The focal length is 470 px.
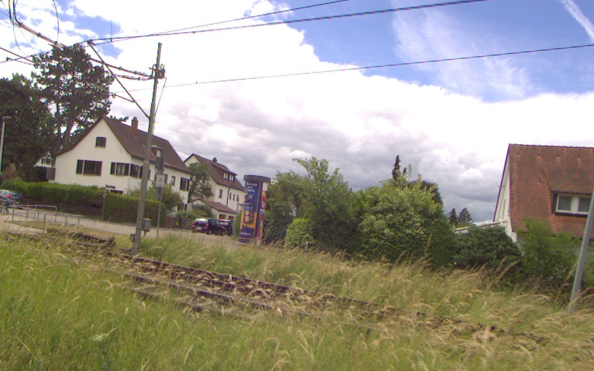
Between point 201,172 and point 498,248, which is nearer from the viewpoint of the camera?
point 498,248

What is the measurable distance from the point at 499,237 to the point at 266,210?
51.4 ft

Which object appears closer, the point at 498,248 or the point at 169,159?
the point at 498,248

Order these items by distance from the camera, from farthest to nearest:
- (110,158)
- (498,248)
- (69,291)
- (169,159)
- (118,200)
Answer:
(169,159) > (110,158) > (118,200) > (498,248) > (69,291)

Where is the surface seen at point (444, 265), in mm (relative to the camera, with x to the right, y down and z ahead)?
(6152, 3236, 19845)

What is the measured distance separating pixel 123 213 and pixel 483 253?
2943 cm

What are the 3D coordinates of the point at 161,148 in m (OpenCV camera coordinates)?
(-16.30, -4.23, 55.59)

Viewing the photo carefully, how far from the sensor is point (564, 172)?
28612 millimetres

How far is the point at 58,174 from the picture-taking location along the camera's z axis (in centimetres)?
4890

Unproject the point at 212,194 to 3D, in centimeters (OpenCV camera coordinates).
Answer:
(-1152, 126, 6291)

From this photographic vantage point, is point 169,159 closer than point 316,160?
No

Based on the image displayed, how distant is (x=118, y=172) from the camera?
154 ft

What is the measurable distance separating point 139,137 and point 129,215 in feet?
52.3

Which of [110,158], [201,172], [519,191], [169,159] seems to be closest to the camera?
[519,191]

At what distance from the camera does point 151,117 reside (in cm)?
1916

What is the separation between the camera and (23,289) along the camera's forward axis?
186 inches

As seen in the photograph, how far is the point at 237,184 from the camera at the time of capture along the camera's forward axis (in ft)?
242

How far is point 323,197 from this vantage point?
22.3m

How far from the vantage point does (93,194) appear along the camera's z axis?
3802 cm

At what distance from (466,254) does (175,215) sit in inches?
1624

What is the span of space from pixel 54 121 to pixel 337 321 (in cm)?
6994

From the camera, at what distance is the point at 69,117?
6810cm

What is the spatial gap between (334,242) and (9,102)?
5631cm
